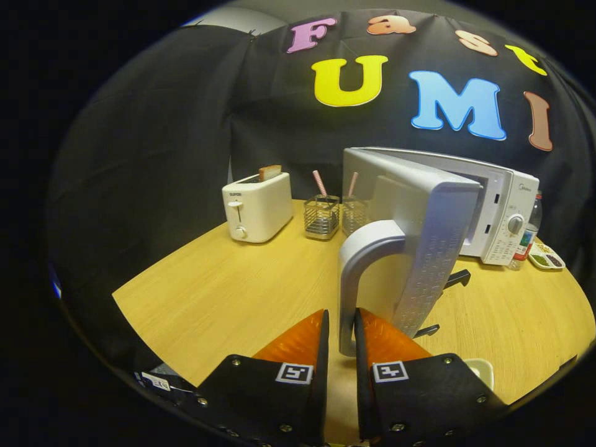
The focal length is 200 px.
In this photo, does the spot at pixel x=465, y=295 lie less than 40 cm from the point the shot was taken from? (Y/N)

Y.

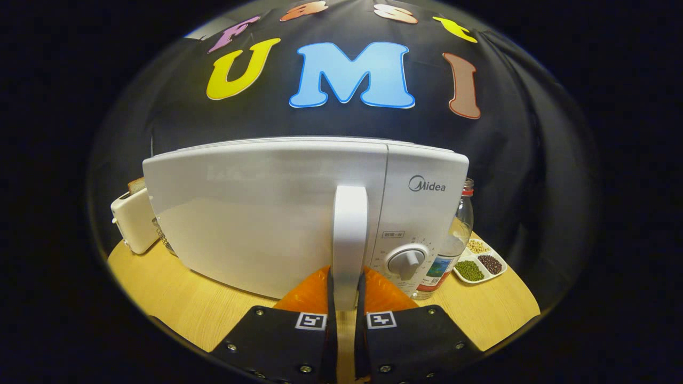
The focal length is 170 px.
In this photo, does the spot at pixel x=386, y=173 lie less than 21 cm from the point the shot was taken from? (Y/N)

Y.

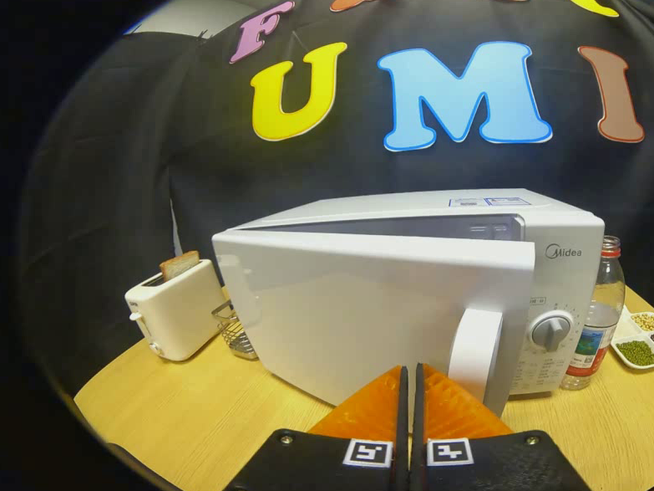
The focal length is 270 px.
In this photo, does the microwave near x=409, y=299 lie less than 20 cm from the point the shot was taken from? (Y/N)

Y.

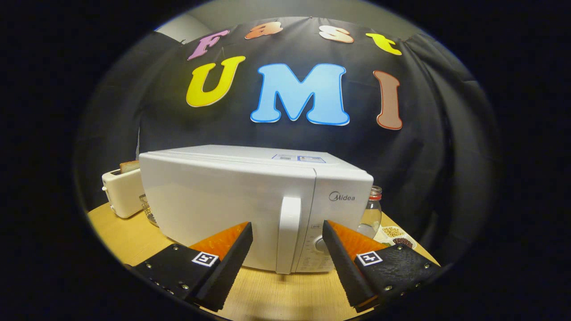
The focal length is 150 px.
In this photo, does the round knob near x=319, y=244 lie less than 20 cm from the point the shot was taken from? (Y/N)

Y.

